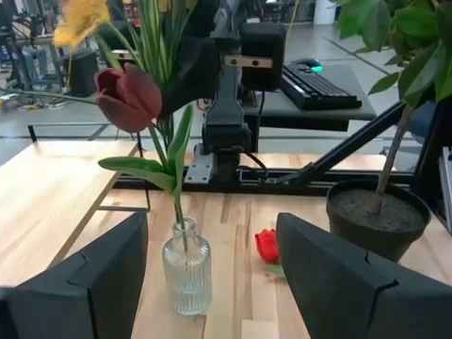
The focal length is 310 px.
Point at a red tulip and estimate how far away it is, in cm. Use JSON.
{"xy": [129, 99], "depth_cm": 18.2}
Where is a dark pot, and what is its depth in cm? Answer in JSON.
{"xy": [386, 243], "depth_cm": 37.1}
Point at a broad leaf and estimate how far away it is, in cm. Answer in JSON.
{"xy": [143, 169], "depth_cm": 25.1}
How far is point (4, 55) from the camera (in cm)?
363.9
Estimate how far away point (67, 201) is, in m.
0.369
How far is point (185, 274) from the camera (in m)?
0.357
